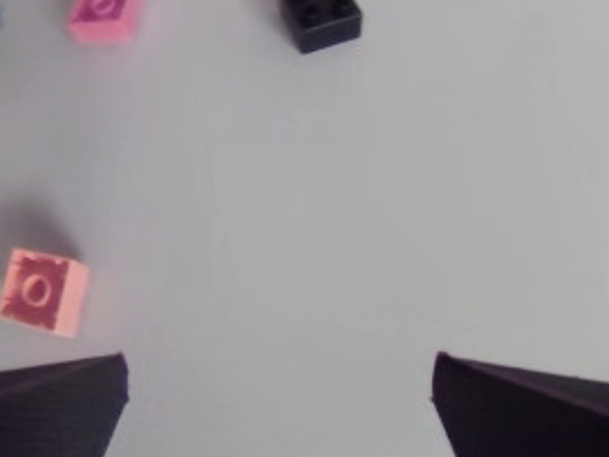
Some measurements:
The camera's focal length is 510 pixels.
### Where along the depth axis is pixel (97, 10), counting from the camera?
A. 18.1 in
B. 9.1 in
B.

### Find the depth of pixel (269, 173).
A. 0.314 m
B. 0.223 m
B.

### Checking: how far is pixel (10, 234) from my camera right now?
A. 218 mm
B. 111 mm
A.

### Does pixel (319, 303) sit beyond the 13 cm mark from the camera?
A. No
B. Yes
B.

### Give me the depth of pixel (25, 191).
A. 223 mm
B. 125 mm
A.

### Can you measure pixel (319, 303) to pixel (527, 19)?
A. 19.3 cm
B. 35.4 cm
A.

